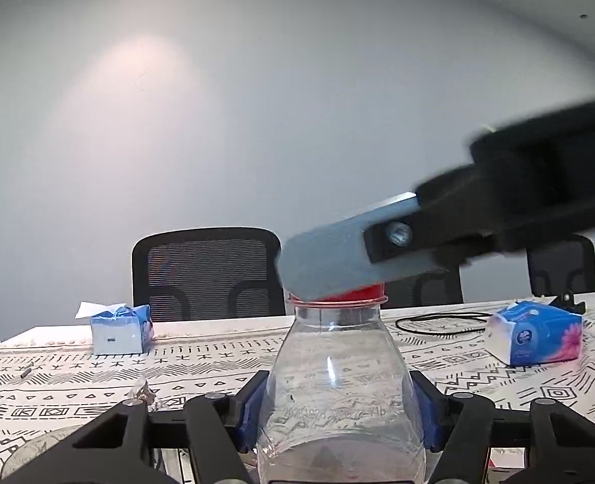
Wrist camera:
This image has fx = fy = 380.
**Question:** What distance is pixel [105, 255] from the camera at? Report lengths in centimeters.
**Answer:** 169.1

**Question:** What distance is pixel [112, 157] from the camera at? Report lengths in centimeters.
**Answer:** 172.8

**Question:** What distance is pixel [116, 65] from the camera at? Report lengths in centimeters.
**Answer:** 175.0

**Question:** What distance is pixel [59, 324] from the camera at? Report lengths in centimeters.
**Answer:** 160.9

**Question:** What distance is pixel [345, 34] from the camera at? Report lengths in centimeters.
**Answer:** 197.8

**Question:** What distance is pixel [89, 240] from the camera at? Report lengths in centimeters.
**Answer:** 167.8

